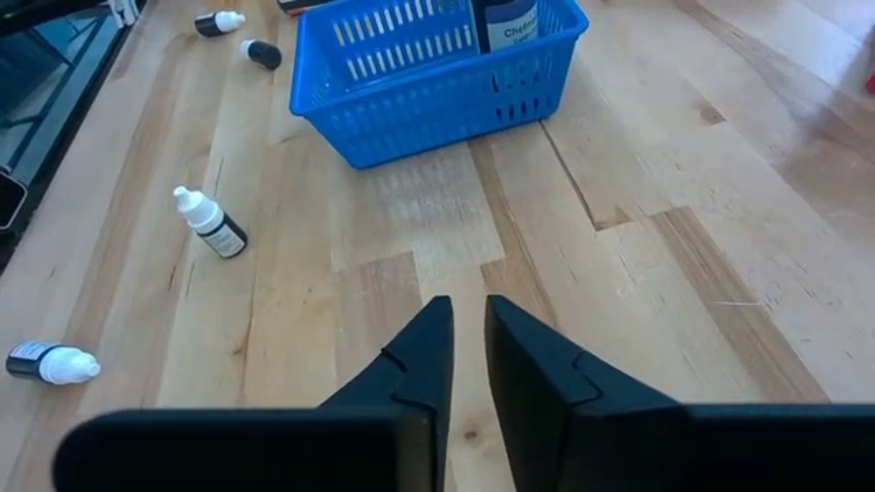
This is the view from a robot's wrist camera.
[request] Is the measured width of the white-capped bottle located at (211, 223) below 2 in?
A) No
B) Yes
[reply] B
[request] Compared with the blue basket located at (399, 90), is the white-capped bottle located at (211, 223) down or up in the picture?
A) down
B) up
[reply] A
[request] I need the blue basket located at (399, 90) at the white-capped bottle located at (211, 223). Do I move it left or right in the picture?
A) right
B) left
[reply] B
